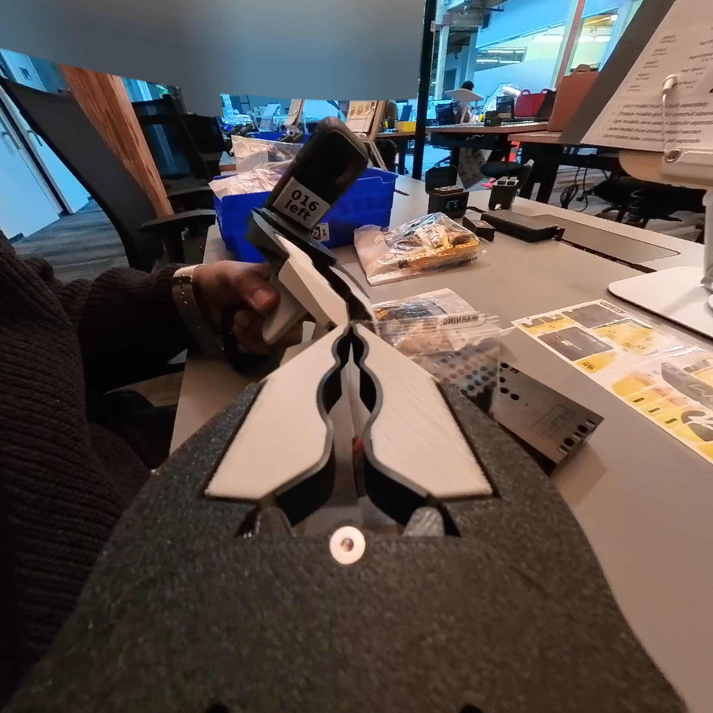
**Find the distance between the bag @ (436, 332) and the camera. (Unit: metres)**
0.284 m

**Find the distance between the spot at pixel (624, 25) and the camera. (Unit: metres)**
4.616 m

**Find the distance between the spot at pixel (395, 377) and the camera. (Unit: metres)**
0.099 m

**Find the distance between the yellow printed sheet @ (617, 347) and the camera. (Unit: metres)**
0.284 m

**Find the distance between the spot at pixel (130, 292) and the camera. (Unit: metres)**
0.274 m

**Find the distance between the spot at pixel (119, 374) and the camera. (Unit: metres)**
0.304 m

